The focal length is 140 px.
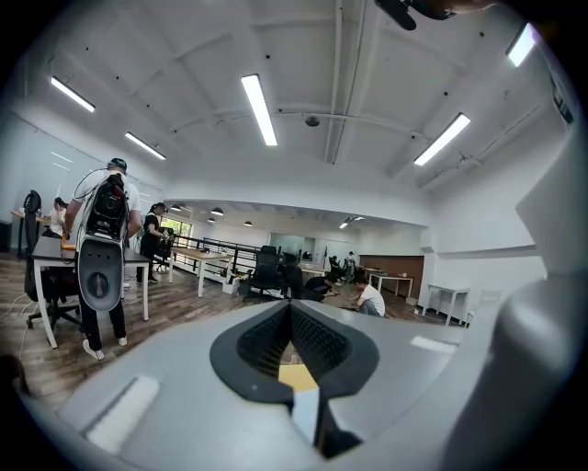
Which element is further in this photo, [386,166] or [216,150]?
[216,150]

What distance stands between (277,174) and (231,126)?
5.276 ft

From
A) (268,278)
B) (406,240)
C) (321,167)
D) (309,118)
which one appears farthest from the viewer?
(406,240)

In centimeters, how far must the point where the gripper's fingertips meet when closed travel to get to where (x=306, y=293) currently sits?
206.4

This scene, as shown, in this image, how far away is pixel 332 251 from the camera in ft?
16.96

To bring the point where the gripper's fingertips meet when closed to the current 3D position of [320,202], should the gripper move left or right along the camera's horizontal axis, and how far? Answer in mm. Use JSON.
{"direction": "right", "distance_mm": 675}

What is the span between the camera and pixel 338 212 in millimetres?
3121

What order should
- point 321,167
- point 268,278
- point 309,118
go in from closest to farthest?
point 309,118 < point 268,278 < point 321,167

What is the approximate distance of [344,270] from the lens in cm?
511.3

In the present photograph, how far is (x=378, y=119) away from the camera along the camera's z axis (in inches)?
71.36

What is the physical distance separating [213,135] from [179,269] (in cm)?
394.1

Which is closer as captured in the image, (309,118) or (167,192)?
(309,118)

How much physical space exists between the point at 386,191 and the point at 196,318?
4.56m

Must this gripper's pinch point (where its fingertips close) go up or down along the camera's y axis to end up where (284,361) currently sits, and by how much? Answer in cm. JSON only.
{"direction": "down", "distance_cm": 128.3}

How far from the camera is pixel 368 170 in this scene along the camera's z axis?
10.231 feet

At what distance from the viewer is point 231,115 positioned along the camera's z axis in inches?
91.41

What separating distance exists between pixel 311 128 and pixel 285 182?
137.6 centimetres

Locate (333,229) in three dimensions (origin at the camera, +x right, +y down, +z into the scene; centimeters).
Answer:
(166.9, -13.4, 521.1)

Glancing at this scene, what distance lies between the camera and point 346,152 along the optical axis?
109.08 inches

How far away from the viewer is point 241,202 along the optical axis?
3461 mm

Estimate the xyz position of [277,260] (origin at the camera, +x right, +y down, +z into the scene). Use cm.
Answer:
(-26.7, 57.7, 281.9)

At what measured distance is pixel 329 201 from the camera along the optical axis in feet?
10.24

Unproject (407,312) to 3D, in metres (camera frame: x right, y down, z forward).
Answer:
(2.867, 1.954, 2.527)

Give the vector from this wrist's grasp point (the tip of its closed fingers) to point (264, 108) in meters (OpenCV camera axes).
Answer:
(-0.349, -1.656, 1.293)

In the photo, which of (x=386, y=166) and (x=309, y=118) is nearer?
(x=309, y=118)

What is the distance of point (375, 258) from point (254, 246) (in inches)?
192.84

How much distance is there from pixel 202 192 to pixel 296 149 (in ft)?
9.53
